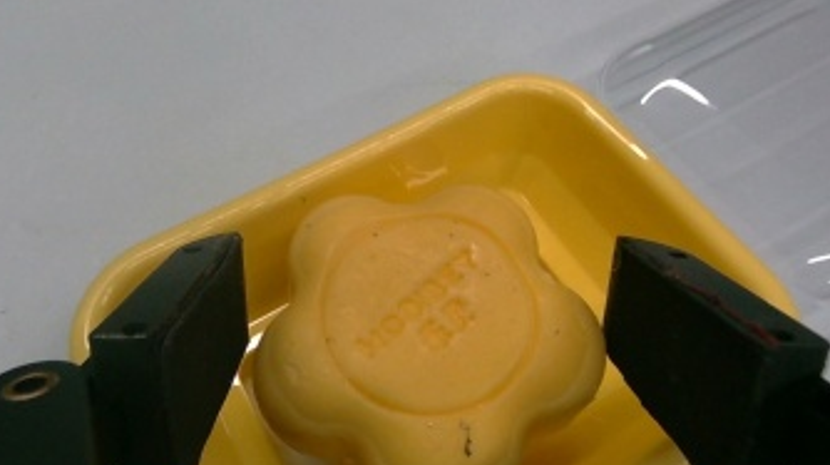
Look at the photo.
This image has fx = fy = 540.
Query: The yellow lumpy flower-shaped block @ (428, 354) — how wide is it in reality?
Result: Somewhere near 5.6 centimetres.
